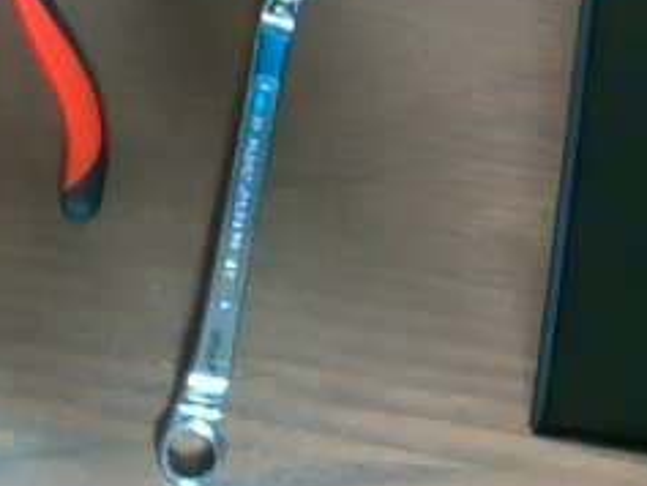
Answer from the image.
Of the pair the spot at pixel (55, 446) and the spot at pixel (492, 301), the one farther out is the spot at pixel (492, 301).
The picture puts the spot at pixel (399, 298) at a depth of 27 cm.
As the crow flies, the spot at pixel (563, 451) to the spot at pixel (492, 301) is 5 cm.
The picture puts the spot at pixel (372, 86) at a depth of 28 cm.
